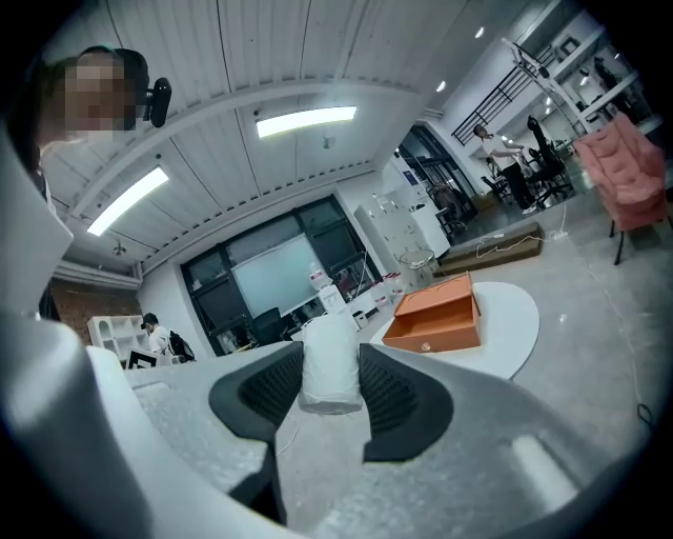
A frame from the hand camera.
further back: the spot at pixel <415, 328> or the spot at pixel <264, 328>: spot at pixel <264, 328>
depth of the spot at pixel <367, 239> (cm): 310
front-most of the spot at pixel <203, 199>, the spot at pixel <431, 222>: spot at pixel <203, 199>
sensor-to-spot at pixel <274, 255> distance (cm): 308
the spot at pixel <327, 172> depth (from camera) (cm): 312
